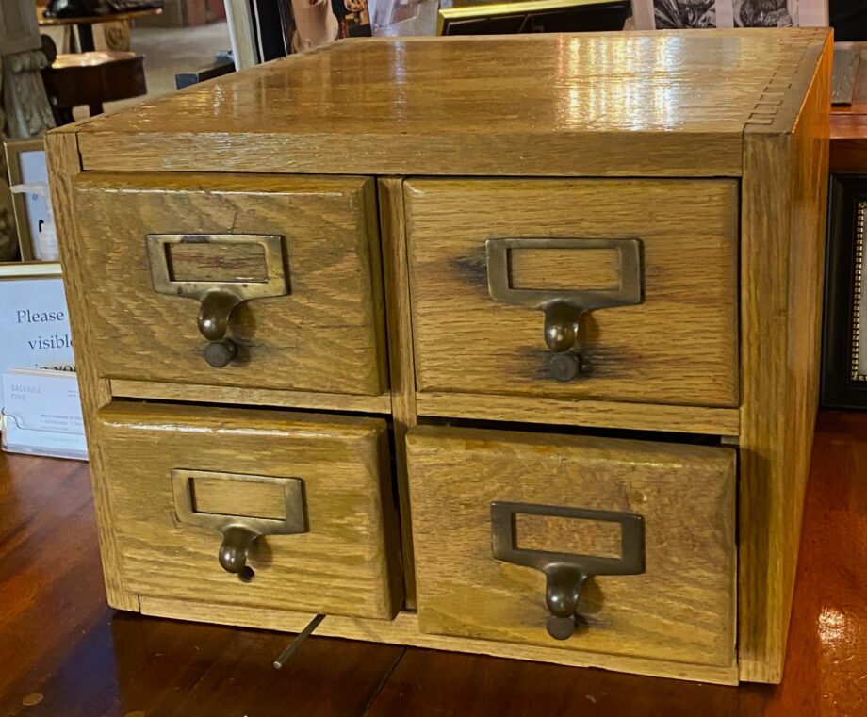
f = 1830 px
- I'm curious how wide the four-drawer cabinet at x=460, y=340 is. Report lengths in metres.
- 0.341 metres.
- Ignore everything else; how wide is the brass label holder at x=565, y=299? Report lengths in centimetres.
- 6.8 centimetres.
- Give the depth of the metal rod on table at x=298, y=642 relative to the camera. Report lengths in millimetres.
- 874 millimetres.
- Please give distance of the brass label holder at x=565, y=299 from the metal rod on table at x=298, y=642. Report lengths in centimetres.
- 21.4 centimetres.
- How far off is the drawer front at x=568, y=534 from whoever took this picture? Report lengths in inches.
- 32.8 inches.
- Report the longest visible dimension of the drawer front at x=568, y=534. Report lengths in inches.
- 5.9 inches.
